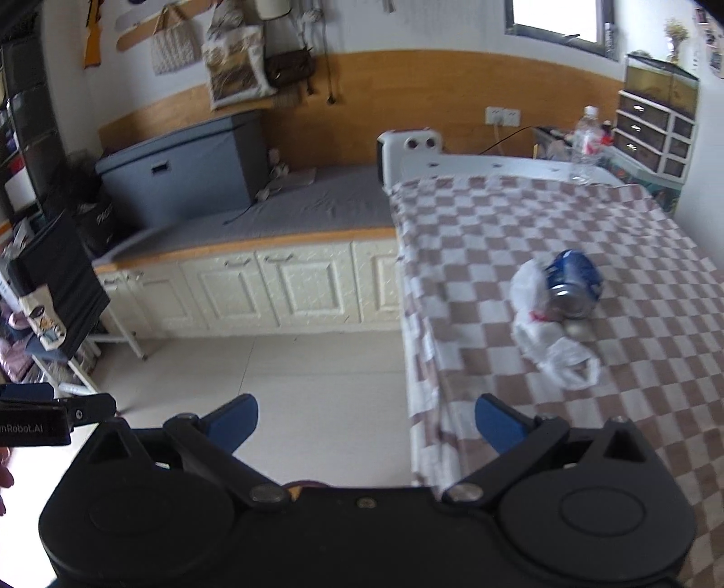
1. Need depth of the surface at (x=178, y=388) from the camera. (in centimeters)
It's 122.3 cm away.
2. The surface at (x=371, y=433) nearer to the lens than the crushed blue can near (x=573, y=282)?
no
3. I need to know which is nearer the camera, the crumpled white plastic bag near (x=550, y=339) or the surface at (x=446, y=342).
It looks like the crumpled white plastic bag near (x=550, y=339) is nearer.
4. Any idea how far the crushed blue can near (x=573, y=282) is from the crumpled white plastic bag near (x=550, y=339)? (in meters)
Roughly 0.099 m in a straight line.
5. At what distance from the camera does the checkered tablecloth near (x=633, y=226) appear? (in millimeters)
About 539 mm.
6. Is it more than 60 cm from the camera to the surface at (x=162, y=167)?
yes
